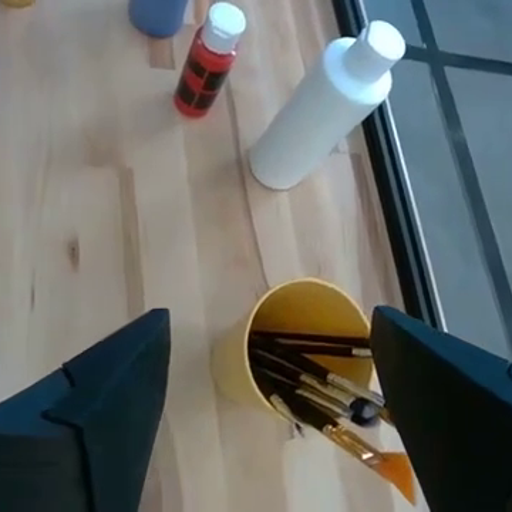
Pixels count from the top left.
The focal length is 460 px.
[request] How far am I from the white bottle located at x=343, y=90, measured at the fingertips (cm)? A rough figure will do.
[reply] About 22 centimeters.
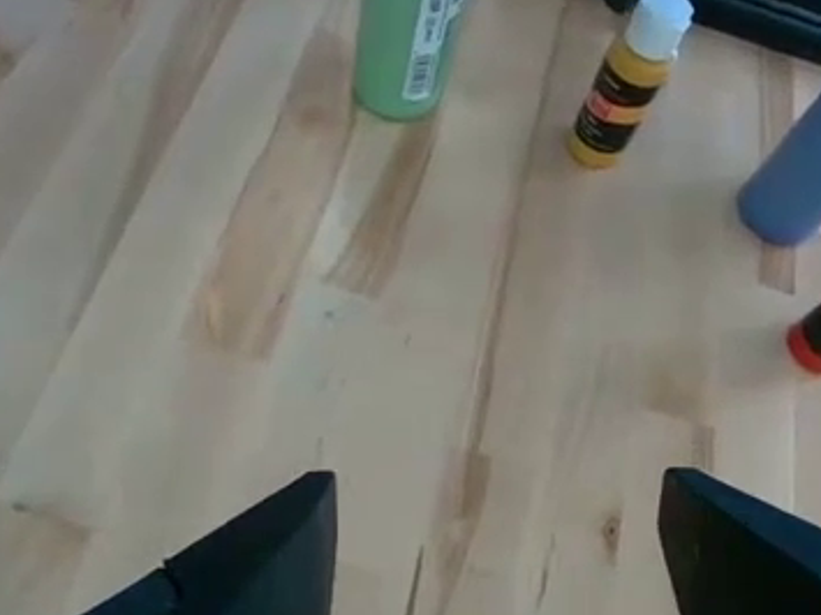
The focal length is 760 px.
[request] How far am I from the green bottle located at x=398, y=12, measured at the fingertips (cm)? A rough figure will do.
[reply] About 32 centimeters.
